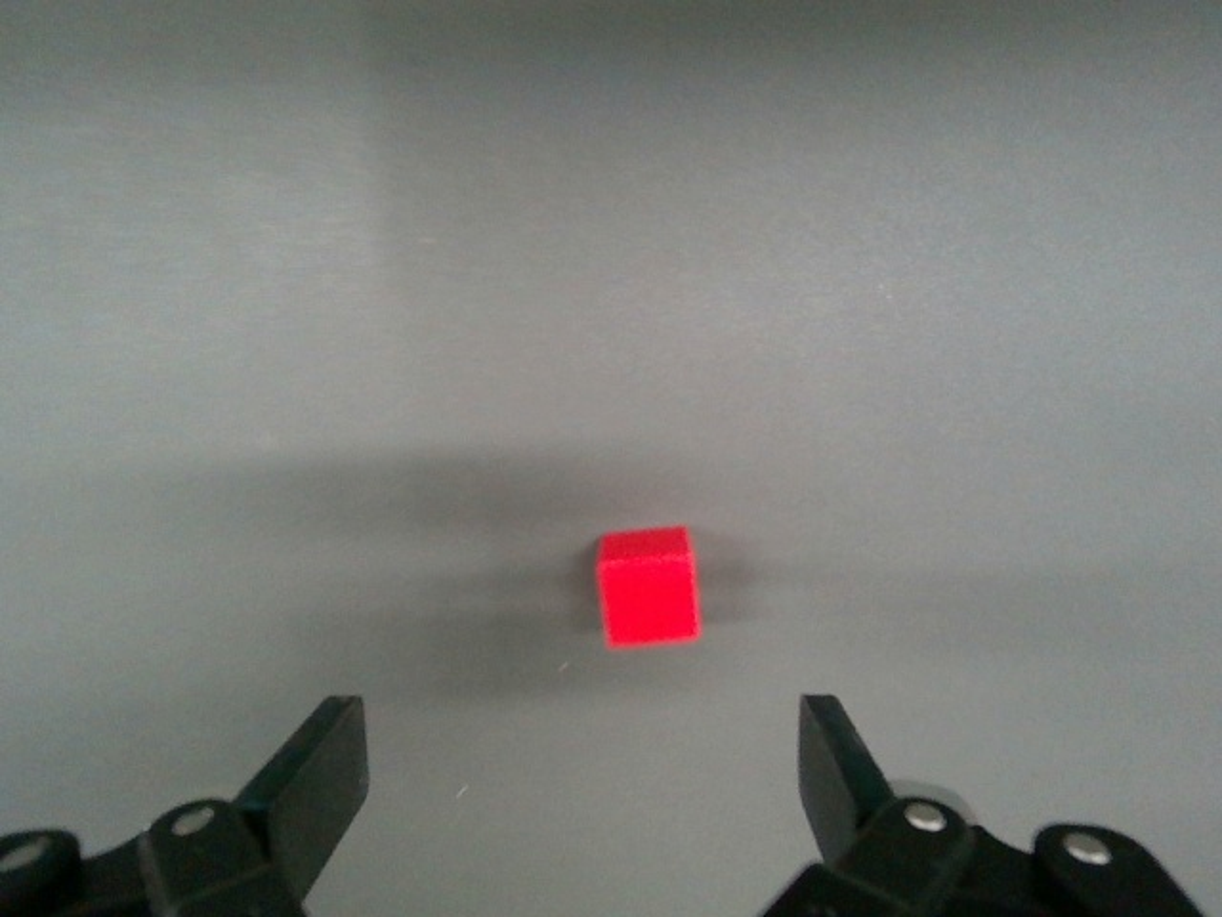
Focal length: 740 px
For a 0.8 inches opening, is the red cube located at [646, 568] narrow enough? no
